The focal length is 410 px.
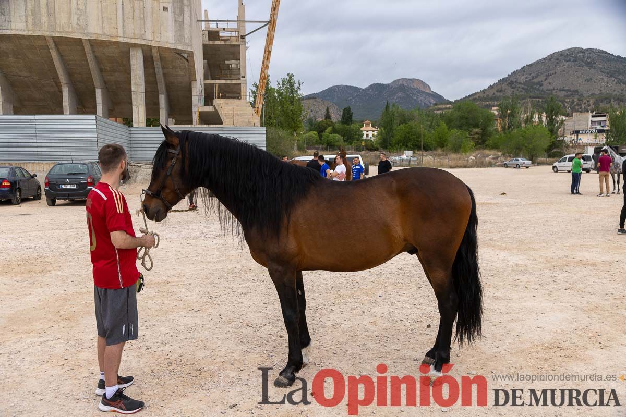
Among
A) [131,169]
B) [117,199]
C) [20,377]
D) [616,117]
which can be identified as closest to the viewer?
[117,199]

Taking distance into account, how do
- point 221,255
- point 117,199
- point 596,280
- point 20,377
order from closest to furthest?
point 117,199
point 20,377
point 596,280
point 221,255

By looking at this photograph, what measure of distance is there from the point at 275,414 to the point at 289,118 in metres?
53.9

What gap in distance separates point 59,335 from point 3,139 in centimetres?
2177

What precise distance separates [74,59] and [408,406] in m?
35.0

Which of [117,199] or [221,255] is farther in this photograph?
[221,255]

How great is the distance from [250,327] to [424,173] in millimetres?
2512

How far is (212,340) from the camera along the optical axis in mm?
4254

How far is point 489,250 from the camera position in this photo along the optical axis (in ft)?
26.6

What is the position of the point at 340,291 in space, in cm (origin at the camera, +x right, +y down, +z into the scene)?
(39, 116, 583)

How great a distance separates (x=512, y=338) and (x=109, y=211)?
153 inches

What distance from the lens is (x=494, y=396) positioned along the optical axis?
3.17 meters

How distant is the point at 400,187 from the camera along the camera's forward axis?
11.6 ft

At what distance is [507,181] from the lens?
29312 mm

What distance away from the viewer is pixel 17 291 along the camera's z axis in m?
5.77

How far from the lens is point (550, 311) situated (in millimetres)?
4836

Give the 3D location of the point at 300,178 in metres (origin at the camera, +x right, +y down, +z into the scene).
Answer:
(-0.11, -0.26, 3.56)

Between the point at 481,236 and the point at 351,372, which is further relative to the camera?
the point at 481,236

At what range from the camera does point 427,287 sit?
5898 millimetres

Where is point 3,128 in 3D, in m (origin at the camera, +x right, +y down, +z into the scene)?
(-15.65, -4.05, 20.95)

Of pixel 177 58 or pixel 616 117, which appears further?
pixel 616 117

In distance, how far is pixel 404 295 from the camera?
5.55 metres

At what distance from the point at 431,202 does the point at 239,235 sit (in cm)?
179
